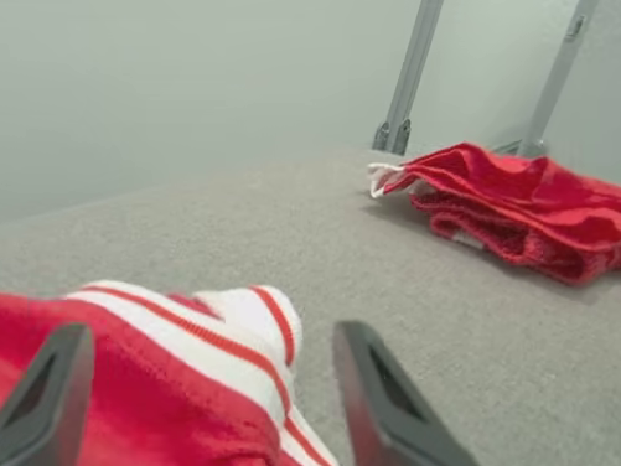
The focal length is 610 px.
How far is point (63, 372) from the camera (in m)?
0.091
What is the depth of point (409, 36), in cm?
109.4
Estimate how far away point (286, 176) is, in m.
0.486
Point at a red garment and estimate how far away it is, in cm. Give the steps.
Location: (564, 224)
Endpoints: (506, 259), (546, 157)
Size in pixels = √((546 - 506)² + (259 - 157)²) = 110 px
Actual size ≈ 6.2 cm
Depth = focal length × actual size / size in pixels = 610 × 6.2 / 110 = 34.4 cm
